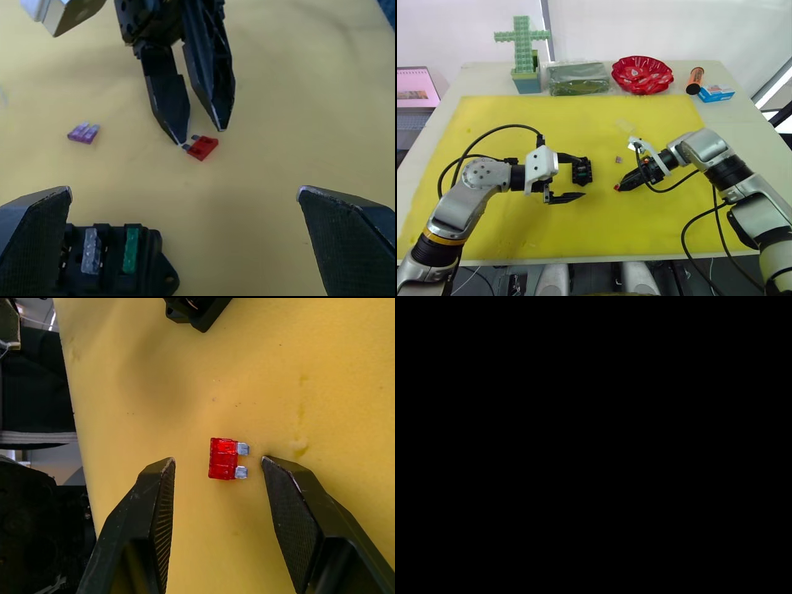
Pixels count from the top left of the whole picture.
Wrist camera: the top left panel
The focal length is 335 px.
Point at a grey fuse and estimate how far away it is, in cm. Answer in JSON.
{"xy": [93, 250], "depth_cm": 14.1}
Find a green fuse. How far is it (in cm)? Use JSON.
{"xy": [129, 250], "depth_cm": 13.7}
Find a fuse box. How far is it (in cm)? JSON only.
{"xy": [106, 278], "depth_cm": 14.0}
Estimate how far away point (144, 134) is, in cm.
23.2
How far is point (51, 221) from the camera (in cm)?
8.9
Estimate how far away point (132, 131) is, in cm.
23.5
